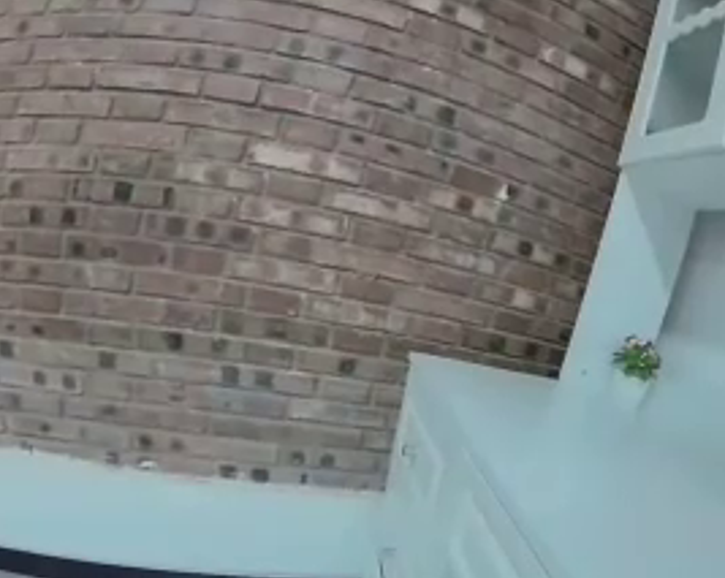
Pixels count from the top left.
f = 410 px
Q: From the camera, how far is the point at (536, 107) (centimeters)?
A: Around 90.5 cm.
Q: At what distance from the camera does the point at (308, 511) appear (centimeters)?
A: Roughly 94.3 cm.
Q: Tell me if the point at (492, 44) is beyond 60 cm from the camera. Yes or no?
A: yes
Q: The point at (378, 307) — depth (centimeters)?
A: I'd say 92.8 cm.
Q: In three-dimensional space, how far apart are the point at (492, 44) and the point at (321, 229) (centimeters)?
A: About 55.1 cm, straight-line.
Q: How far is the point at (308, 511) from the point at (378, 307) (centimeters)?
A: Approximately 53.5 cm.
